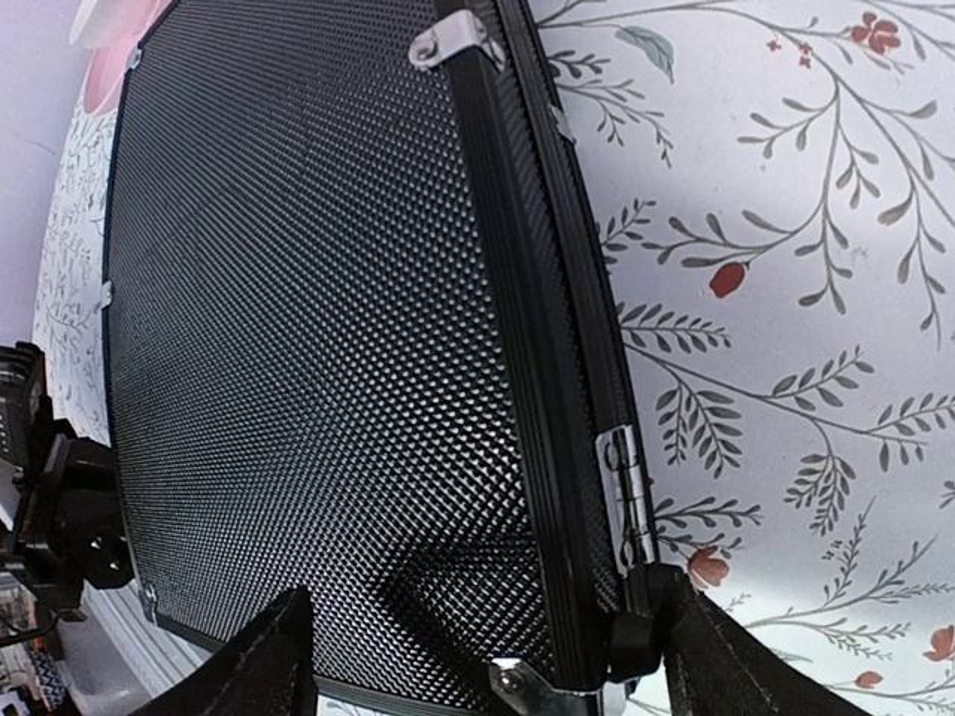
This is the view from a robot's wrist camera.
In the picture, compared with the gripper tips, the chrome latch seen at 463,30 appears higher.
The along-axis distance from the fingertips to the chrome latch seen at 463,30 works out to 2.0 in.
